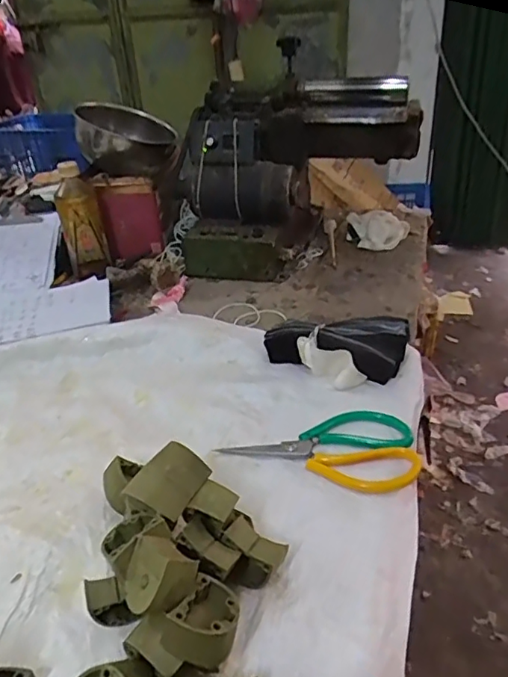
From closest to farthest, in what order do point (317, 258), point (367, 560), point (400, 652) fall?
point (400, 652) → point (367, 560) → point (317, 258)

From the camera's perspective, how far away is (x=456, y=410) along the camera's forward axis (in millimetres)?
1559

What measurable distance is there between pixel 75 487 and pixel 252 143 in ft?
1.772

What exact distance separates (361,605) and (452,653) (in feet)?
2.624

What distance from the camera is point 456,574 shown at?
1.140 metres

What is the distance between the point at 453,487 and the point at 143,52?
87.61 inches

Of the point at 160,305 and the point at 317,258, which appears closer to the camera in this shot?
the point at 160,305

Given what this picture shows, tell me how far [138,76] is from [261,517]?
253.2 centimetres

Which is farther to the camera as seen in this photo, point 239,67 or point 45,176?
point 239,67

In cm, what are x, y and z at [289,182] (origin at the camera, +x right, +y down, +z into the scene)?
(5.2, -22.9, 79.0)

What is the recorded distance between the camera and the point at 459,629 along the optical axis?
1053 millimetres

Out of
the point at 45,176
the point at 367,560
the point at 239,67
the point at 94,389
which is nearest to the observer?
the point at 367,560

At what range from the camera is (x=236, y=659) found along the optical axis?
14.68 inches

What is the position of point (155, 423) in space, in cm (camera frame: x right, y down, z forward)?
(-10.3, 8.9, 56.6)

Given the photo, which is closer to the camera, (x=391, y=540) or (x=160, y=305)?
(x=391, y=540)

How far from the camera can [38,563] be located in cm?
43.4

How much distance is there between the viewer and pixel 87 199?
0.833 meters

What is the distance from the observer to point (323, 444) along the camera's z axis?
53.0 centimetres

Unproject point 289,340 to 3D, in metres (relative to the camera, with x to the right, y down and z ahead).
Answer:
(0.042, 0.002, 0.636)

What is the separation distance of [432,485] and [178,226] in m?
0.908

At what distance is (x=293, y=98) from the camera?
0.841 metres

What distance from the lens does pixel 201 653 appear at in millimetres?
337

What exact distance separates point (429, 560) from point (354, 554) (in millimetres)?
865
